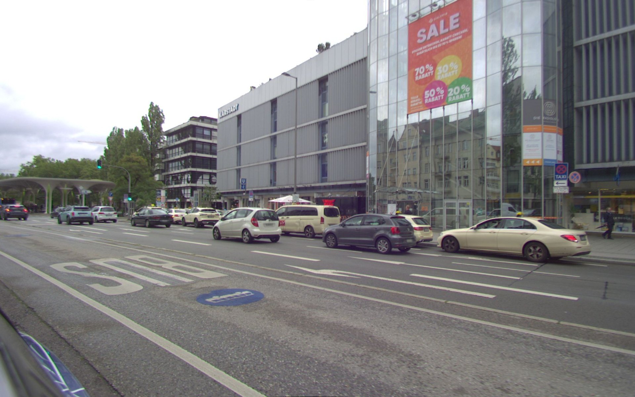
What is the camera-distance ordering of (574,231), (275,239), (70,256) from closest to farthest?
(70,256) < (574,231) < (275,239)

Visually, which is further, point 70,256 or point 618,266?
point 618,266

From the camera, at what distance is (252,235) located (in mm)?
14154

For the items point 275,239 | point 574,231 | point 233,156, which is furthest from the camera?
point 233,156

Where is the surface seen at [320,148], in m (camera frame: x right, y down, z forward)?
(1.03, -6.14, 42.21)

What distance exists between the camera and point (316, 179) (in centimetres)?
4161

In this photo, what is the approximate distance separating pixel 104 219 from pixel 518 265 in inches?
1297

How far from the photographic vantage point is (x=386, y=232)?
11587 millimetres

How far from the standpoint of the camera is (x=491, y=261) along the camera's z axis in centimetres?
1104

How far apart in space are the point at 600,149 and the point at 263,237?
21.6 m

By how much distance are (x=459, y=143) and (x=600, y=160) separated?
8.37 m

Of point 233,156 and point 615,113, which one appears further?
point 233,156

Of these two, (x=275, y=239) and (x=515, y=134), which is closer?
(x=275, y=239)

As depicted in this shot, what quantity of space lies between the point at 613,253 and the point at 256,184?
148 ft

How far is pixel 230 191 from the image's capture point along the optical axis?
60.4 m

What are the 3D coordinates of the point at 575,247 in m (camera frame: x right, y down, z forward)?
(7.87, 1.46, 9.86)

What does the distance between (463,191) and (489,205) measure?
327cm

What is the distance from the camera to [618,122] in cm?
2018

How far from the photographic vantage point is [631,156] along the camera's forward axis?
65.8 ft

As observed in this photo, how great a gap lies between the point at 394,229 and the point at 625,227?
1995 centimetres

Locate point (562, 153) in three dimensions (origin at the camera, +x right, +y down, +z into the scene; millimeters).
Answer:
(14884, -2531, 19643)

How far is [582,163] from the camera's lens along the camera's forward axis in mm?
21755

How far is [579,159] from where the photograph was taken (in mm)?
21661
